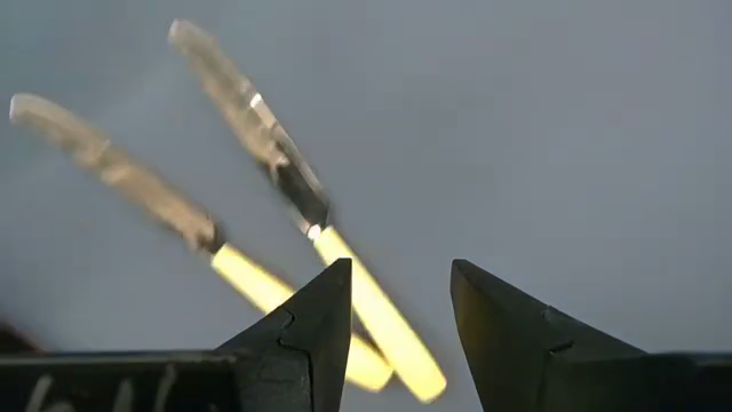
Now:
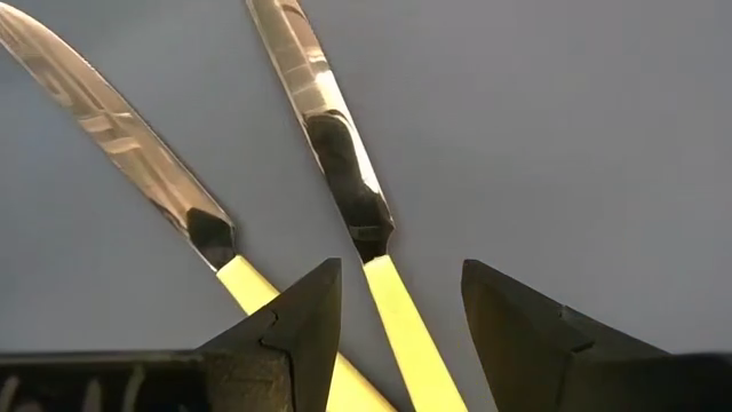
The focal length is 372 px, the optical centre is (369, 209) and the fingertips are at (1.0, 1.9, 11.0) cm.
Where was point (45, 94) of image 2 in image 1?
[52, 145]
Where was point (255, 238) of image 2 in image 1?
[233, 228]
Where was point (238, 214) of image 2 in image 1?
[218, 214]
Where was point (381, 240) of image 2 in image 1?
[324, 216]
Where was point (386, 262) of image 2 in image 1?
[330, 230]
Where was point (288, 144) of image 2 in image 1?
[240, 158]
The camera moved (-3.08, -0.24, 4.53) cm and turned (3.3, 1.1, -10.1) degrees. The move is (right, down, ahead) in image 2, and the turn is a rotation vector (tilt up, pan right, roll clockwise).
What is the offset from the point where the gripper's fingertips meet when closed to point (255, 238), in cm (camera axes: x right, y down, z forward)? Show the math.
In image 1: (233, 228)
Lens distortion: small
With the camera's turn undone = (233, 228) rotated by (-3.3, -1.1, 10.1) degrees = (221, 225)
Disparity in x = 221 - 255 = -34 px
Pixels from centre = 221 - 369 = -148 px
Depth = (focal length * move right - pixels from centre * move ahead) / disparity = (372 * (-3.08) - (-148) * 4.53) / (-34) = (-1145.76 - (-670.44)) / (-34) = -475.32 / (-34) = 14.0 cm
Right of the camera = (x - centre x) * depth / focal length = (255 - 369) * 14.0 / 372 = -4.3 cm
Down from the camera = (y - centre y) * depth / focal length = (238 - 209) * 14.0 / 372 = 1.1 cm
From the fingertips = (right, down, depth) - fingertips = (-4.3, 1.1, 14.0) - (1.0, 1.9, 11.0) = (-5.3, -0.8, 3.0) cm
Is that point where the fingertips would close? no
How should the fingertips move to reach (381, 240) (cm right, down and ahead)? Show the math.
In image 1: (324, 216)
Lens distortion: small
With the camera's turn undone = (324, 216) rotated by (-3.3, -1.1, 10.1) degrees = (314, 229)
Disparity in x = 314 - 381 = -67 px
Pixels from centre = 314 - 369 = -55 px
Depth = (focal length * move right - pixels from centre * move ahead) / disparity = (372 * (-3.08) - (-55) * 4.53) / (-67) = (-1145.76 - (-249.15)) / (-67) = -896.61 / (-67) = 13.4 cm
Right of the camera = (x - centre x) * depth / focal length = (381 - 369) * 13.4 / 372 = 0.4 cm
Down from the camera = (y - centre y) * depth / focal length = (240 - 209) * 13.4 / 372 = 1.1 cm
From the fingertips = (right, down, depth) - fingertips = (0.4, 1.1, 13.4) - (1.0, 1.9, 11.0) = (-0.6, -0.8, 2.4) cm
Is that point where the fingertips would close? no
